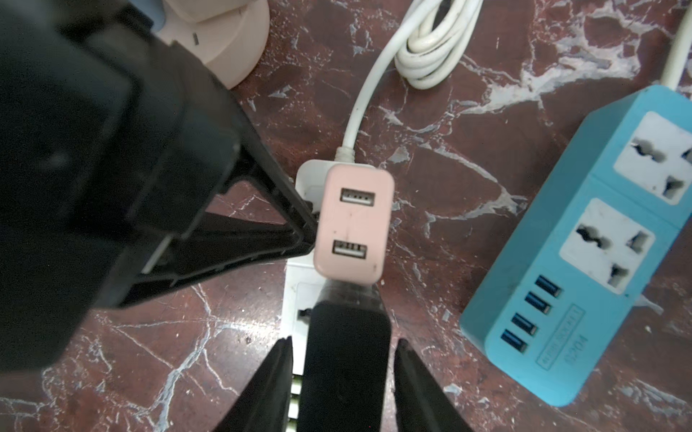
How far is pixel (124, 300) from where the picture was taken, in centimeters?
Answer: Depth: 7.2 cm.
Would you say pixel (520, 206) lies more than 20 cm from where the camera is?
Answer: No.
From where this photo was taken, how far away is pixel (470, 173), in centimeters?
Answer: The depth is 15.9 cm.
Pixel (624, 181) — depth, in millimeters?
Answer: About 123 mm.
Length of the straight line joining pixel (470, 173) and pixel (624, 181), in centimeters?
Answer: Around 7.0 cm.
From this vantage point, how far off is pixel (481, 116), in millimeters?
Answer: I'd estimate 160 mm.
